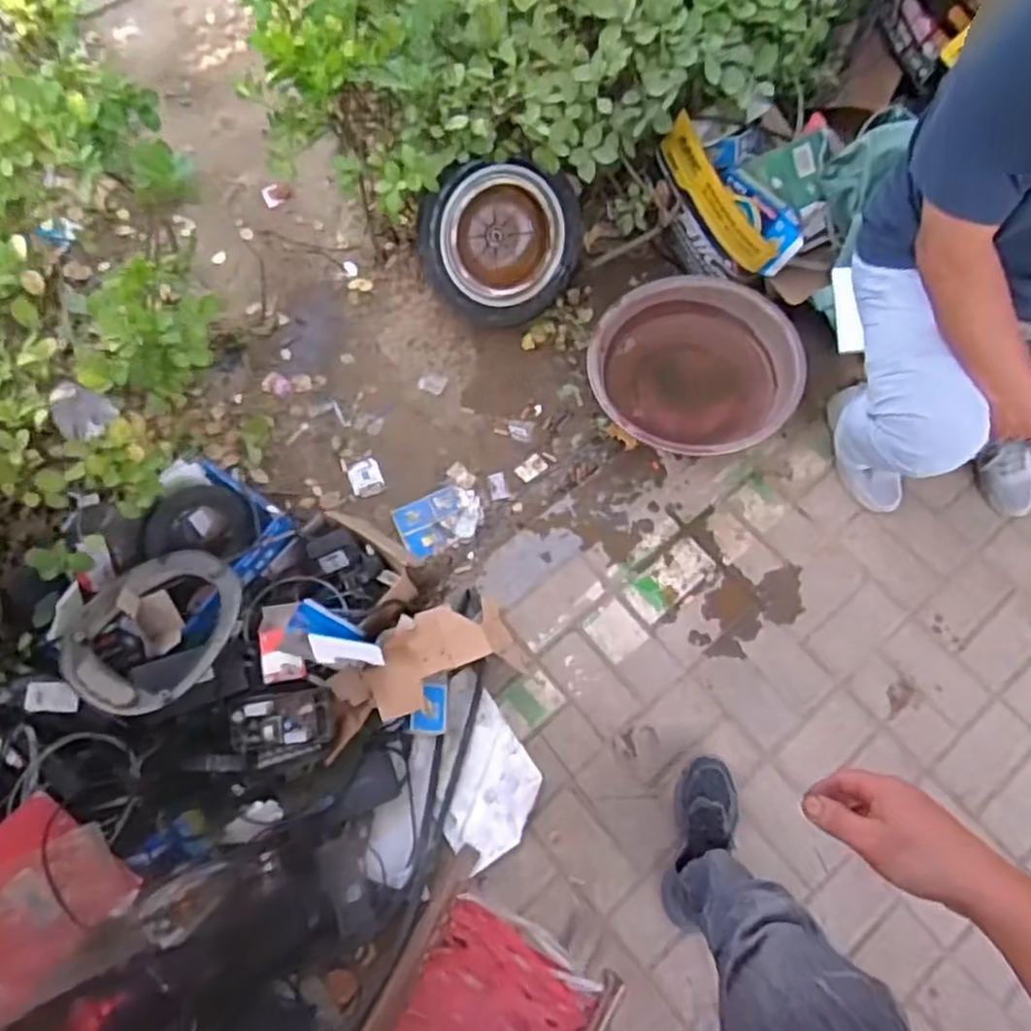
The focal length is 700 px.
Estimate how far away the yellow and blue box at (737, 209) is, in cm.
125.8
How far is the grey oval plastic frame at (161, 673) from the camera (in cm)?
109.7
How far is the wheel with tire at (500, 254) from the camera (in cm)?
138.4
